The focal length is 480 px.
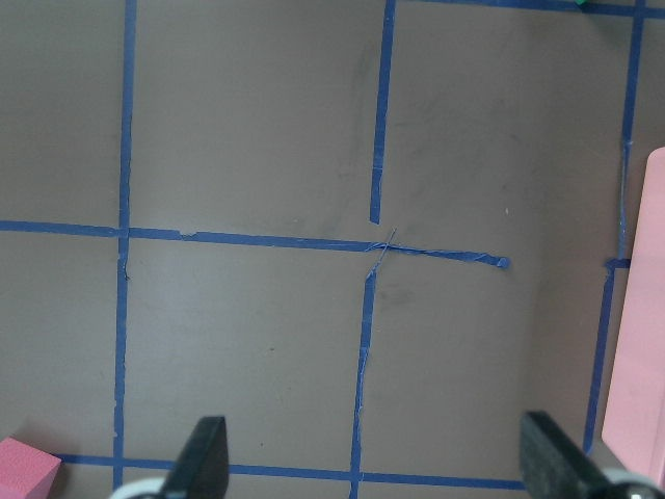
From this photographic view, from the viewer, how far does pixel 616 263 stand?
47.2 centimetres

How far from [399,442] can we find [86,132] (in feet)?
1.42

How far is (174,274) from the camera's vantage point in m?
0.47

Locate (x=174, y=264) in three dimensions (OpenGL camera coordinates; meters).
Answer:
(-0.156, -0.013, -0.472)

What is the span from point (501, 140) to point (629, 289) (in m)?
0.19

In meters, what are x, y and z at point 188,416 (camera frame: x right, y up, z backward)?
(-0.147, -0.167, -0.488)

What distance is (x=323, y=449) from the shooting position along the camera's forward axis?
0.49 meters

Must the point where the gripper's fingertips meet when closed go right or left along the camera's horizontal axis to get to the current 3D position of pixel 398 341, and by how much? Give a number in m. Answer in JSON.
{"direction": "right", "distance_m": 0.052}

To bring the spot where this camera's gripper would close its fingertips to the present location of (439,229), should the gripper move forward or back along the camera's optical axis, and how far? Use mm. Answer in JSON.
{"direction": "forward", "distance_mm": 308}

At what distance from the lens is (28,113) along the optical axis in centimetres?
45.7

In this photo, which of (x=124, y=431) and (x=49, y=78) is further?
(x=124, y=431)

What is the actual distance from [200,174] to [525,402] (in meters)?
0.39

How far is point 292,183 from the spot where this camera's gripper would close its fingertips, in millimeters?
332

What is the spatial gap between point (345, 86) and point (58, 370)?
39.9 cm

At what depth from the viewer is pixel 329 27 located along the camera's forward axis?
44.9cm

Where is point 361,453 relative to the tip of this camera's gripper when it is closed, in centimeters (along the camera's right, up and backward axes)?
(1.6, -14.9, -33.1)

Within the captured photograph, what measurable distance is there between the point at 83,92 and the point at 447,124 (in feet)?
1.14

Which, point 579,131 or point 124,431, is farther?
point 124,431

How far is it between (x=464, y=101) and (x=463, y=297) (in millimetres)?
189

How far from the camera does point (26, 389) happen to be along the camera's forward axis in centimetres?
48.5

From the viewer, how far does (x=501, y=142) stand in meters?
0.46

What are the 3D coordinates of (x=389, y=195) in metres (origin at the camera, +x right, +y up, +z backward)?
(0.053, 0.053, -0.465)

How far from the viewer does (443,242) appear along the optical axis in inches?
18.50

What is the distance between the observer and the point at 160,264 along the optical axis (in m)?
0.47
